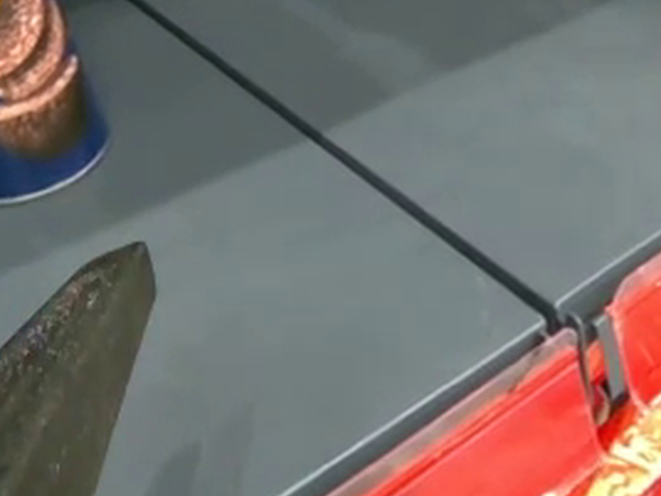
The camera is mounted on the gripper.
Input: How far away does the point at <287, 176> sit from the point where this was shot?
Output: 29.2 cm
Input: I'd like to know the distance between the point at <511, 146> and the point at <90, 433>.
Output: 22.7 cm
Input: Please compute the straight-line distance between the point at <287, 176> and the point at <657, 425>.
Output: 36.3 cm
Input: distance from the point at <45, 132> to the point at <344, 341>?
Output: 12.8 cm
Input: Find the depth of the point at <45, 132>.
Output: 28.3 cm
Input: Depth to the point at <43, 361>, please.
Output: 10.2 cm
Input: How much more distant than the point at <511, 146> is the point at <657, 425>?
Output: 22.5 cm
